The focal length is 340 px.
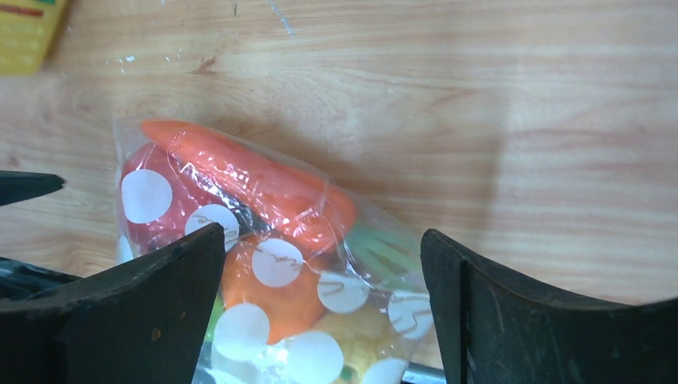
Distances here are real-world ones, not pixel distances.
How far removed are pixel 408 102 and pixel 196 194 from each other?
0.448ft

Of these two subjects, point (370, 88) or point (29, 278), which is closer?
point (370, 88)

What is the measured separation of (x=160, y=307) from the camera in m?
0.094

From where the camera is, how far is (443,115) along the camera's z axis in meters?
0.205

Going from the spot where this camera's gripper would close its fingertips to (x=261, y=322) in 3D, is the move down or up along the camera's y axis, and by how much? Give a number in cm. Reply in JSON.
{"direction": "down", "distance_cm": 5.2}

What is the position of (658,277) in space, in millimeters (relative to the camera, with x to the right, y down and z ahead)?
(175, 47, 184)

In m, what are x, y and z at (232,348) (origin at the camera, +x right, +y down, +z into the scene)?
(-0.054, 0.083, 0.178)

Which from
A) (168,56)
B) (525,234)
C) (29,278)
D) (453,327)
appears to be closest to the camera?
(453,327)

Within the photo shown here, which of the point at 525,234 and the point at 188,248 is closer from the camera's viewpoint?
the point at 188,248

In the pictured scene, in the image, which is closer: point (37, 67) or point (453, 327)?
point (453, 327)

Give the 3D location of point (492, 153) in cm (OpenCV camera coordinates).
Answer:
(9.2, -2.2, 19.9)

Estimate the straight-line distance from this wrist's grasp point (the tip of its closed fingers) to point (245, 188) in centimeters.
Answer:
6.6

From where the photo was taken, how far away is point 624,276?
189 mm

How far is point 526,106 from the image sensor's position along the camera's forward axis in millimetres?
189

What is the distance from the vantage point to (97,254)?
33.6 centimetres

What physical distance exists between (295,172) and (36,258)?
1.176ft

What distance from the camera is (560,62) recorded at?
0.590ft

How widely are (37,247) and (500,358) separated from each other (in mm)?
463

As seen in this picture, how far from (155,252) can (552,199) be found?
0.660ft

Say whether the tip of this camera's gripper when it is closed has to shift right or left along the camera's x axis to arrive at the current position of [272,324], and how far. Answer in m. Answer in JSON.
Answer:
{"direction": "left", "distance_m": 0.027}

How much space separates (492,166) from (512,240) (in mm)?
47

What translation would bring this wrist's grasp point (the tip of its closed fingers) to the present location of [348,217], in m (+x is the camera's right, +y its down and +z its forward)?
(0.013, -0.003, 0.047)

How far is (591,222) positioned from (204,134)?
0.742 ft

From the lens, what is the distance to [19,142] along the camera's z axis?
0.341 m

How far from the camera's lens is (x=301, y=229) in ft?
0.627

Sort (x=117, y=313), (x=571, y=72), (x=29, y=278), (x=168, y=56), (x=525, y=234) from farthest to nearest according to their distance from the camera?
(x=29, y=278)
(x=168, y=56)
(x=525, y=234)
(x=571, y=72)
(x=117, y=313)

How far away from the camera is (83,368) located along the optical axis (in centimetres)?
6.6
